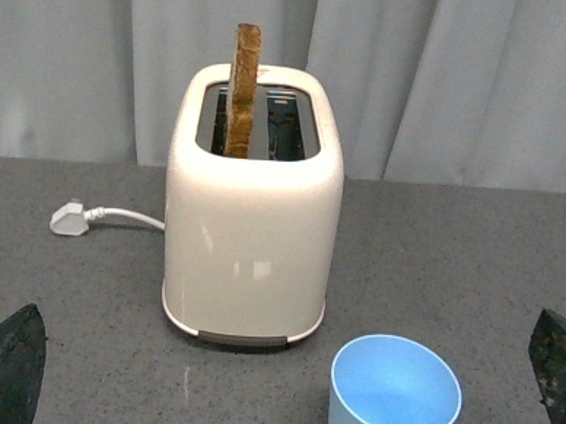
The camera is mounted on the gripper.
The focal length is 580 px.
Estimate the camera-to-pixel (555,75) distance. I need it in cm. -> 66.8 cm.
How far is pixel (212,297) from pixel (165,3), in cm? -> It's about 34.9 cm.
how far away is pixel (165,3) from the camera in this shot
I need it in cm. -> Roughly 61.8 cm.
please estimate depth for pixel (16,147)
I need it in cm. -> I'd say 71.1 cm.
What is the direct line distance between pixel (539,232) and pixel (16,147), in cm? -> The distance is about 63.2 cm.
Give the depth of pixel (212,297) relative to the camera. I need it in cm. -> 43.7 cm or so.
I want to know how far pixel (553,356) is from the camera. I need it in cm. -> Around 9.7 cm.
